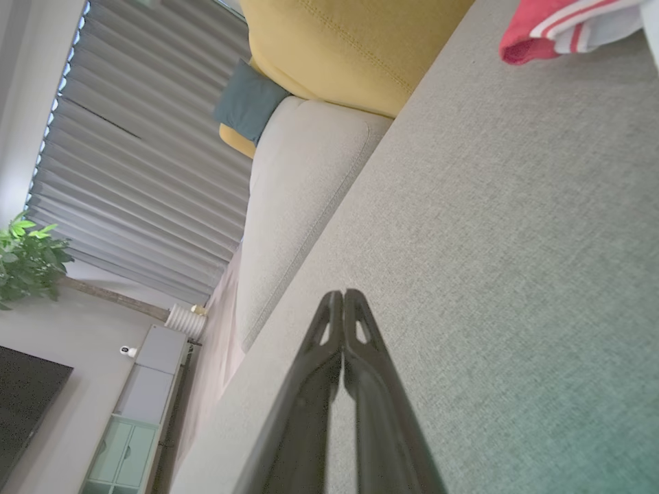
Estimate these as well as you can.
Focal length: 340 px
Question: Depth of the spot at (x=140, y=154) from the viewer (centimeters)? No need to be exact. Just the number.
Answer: 346

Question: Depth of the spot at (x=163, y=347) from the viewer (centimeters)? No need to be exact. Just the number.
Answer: 297

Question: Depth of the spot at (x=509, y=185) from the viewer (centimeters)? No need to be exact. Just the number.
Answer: 18

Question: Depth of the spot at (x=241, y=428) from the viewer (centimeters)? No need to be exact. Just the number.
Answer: 34

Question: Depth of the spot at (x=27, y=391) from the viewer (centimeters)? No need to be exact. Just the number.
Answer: 226

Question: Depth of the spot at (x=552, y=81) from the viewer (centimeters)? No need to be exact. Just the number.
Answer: 18

